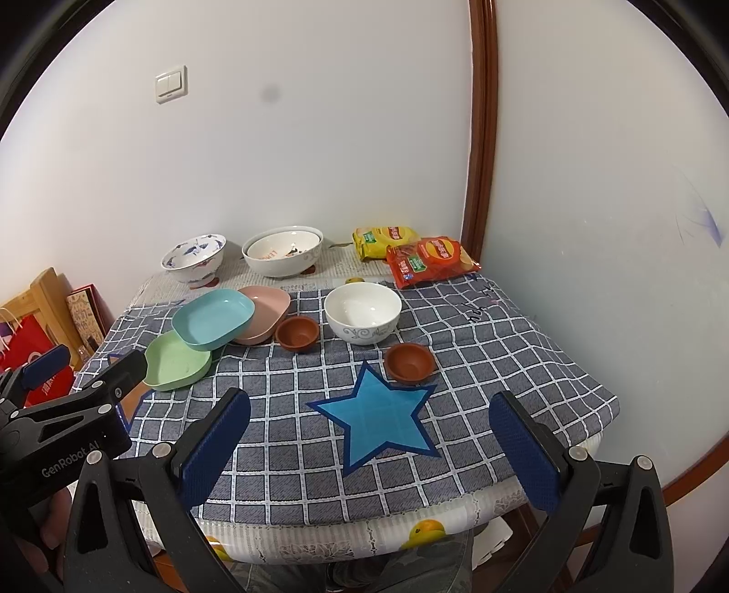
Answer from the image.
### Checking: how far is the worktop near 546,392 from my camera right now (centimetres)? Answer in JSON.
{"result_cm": 34.8}

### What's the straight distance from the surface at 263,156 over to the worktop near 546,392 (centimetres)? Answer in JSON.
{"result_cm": 77.2}

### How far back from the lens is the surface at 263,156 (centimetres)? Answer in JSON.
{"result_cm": 58.9}

